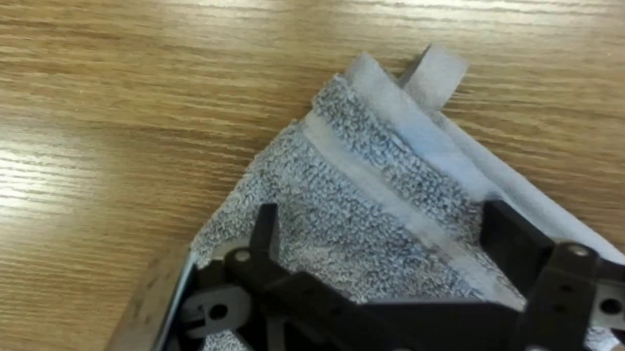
(1) Is the spot at <120, 33> at a shallower depth than the spot at <190, 305>? Reply YES or NO.
Solution: NO.
(2) What depth would a depth sensor at the camera report for the spot at <26, 109>, in metres?
Solution: ~0.180 m.
(3) how far away is the spot at <531, 28> from the camera in this shot
Give it in metres.
Solution: ~0.153 m.
(4) The spot at <27, 306> and the spot at <113, 80>: which of them is farther from the lens?
Solution: The spot at <27, 306>.
